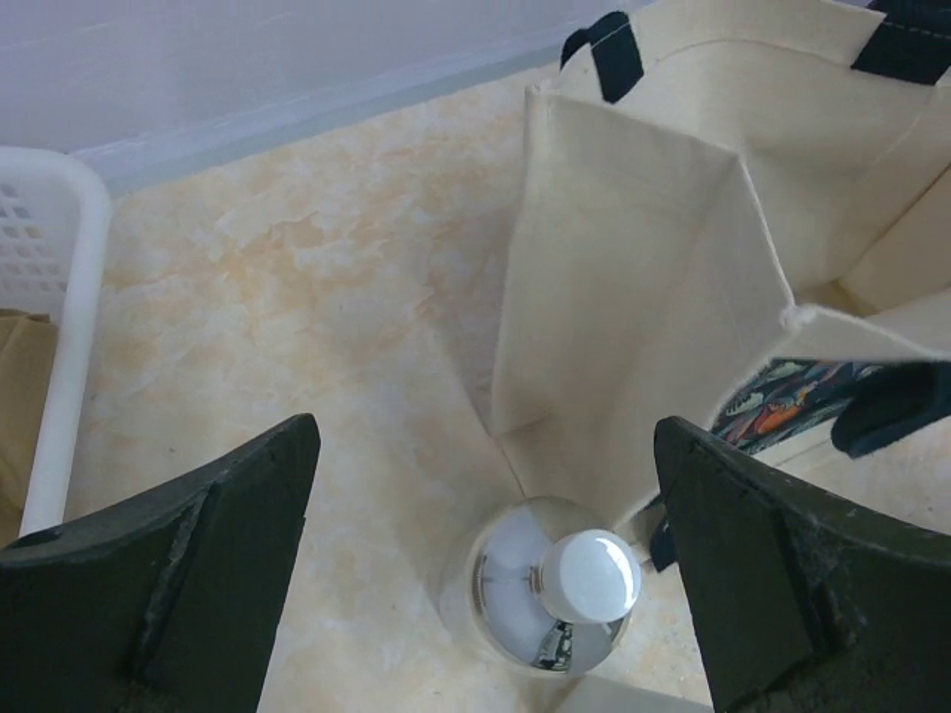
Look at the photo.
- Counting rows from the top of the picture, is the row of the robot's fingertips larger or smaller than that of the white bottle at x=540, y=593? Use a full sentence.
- The row number is smaller for the robot's fingertips.
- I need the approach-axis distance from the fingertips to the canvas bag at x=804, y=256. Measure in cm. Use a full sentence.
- The along-axis distance from the fingertips to the canvas bag at x=804, y=256 works out to 23.7 cm.
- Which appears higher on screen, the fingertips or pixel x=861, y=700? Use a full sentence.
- In the photo, the fingertips appear higher than pixel x=861, y=700.
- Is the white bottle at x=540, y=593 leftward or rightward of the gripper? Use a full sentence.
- To center on the white bottle at x=540, y=593, the arm must translate right.
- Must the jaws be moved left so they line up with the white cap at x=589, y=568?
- No
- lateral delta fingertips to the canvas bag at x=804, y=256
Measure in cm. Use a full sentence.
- The sideways correction needed to align the end effector with the canvas bag at x=804, y=256 is 22.3 cm to the right.
